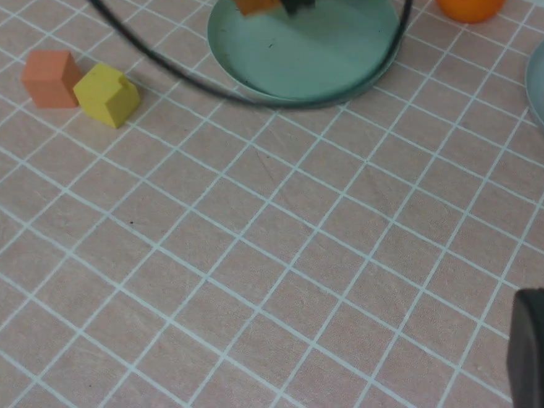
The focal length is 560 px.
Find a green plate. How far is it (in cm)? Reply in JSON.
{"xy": [302, 57], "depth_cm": 55.5}
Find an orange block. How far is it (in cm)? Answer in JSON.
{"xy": [52, 73], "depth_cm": 48.3}
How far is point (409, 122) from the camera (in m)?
0.520
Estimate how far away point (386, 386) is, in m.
0.392
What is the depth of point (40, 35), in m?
0.563
